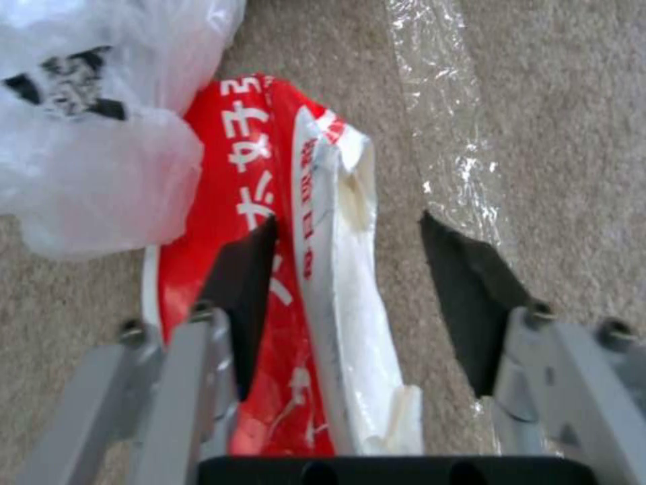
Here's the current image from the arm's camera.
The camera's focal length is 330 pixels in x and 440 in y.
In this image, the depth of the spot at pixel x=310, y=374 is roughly 12.3 centimeters.
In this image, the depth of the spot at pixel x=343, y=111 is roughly 15.0 centimeters.
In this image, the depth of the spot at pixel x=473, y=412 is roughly 13.9 centimeters.
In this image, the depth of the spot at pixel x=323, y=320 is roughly 10.3 centimeters.
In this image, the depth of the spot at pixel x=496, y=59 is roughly 16.2 centimeters.
